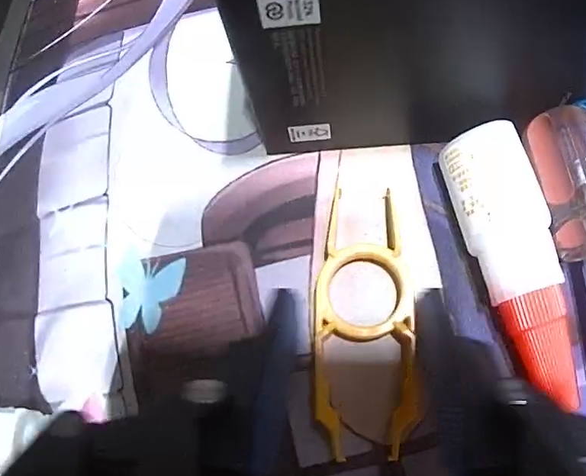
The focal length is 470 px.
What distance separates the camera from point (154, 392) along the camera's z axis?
0.426 ft

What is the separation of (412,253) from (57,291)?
0.115m

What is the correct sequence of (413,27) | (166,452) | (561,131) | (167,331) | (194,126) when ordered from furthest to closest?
(194,126), (167,331), (561,131), (413,27), (166,452)

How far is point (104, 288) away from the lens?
0.141 meters

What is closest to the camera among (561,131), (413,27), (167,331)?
(413,27)

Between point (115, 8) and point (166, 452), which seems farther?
point (115, 8)

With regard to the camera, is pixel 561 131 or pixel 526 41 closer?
pixel 526 41

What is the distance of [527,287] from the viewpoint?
0.110 meters

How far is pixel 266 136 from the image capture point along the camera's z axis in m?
0.136

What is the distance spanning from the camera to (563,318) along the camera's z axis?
0.353 ft

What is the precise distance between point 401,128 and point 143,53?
0.107m

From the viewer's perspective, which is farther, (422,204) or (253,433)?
(422,204)

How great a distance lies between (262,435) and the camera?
0.264ft

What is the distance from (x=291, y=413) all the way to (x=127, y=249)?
0.071m

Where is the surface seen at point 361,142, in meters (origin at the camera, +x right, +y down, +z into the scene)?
(0.021, -0.029, 0.141)

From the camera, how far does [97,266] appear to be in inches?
5.67

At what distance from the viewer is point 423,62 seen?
0.103 metres

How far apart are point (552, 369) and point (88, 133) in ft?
0.557

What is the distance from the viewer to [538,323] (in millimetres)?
108

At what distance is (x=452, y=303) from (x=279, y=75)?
0.256ft

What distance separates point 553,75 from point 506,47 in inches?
0.84

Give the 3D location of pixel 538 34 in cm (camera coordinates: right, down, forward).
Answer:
(5.7, -4.7, 9.1)

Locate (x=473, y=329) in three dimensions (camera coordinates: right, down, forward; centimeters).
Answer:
(5.0, 2.7, 12.4)
